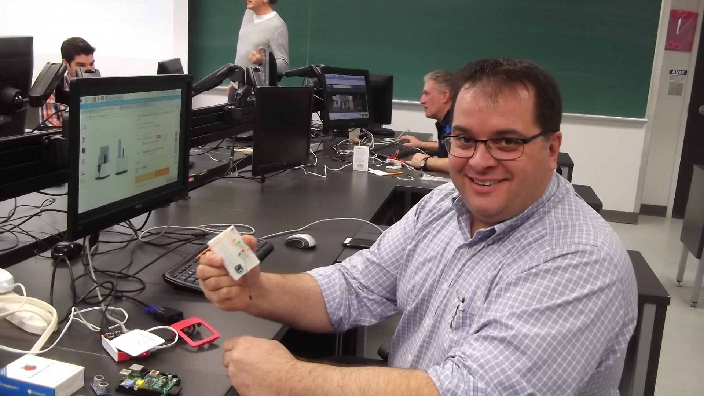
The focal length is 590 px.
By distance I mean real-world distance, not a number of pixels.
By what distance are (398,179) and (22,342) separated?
6.87ft

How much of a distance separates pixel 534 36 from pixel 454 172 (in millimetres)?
4332

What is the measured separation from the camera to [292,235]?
1879 mm

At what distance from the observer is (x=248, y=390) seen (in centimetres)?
106

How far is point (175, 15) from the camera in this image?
5.58m

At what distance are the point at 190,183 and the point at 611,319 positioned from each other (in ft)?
6.32

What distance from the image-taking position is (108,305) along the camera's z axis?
1308 millimetres

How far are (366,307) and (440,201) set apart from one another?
0.33 metres

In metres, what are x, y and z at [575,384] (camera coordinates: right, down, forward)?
(0.38, 0.31, 1.00)

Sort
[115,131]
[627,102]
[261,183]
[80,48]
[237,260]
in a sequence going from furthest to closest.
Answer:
[627,102] > [80,48] > [261,183] > [115,131] > [237,260]

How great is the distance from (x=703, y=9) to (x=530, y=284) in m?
5.05

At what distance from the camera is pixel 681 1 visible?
5066mm

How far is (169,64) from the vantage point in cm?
283

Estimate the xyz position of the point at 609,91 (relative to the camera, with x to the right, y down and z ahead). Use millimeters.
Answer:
(2240, -930, 5172)

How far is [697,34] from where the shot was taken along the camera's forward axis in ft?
16.5

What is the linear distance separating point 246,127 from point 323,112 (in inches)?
21.7

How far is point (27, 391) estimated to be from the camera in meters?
0.95

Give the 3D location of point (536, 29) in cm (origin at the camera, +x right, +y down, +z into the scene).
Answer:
(161, -147, 517)

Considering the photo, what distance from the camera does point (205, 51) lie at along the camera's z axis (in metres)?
5.75

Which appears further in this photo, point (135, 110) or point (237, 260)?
point (135, 110)

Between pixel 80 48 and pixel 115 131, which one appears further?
pixel 80 48

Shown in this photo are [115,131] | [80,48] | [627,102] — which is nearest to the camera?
[115,131]

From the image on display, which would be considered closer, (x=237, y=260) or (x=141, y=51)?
(x=237, y=260)
